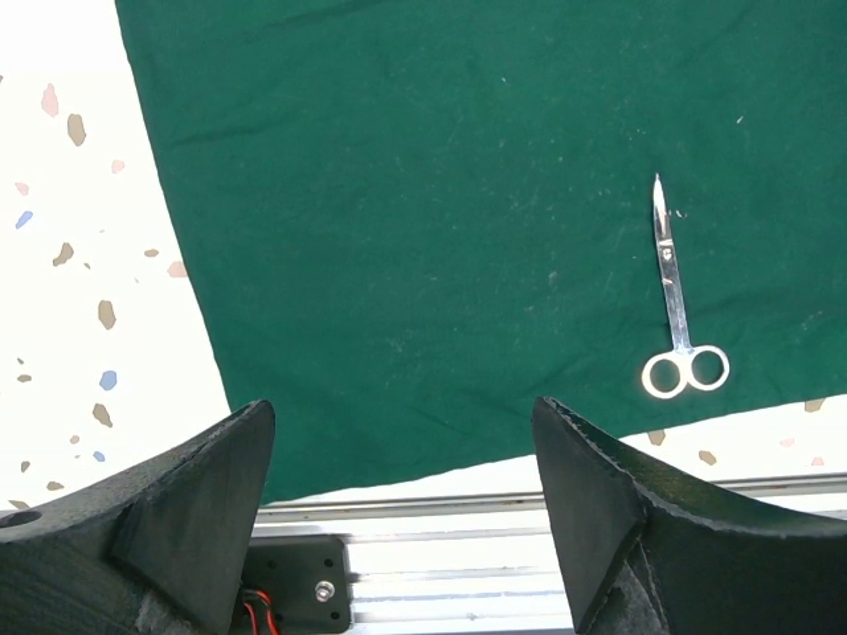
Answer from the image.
1. Is the scissors at (683, 353) found on the right side of the jaws from the camera's view?
1. No
2. Yes
2
2. Give me the fingertip distance to the cloth at (406, 184).
1. 10.7 cm
2. 19.9 cm
2
3. How far in front of the end effector tip, along its axis, is the scissors at (683, 353)?
1. 6.5 cm
2. 2.1 cm
3. 11.6 cm
4. 3.7 cm
3
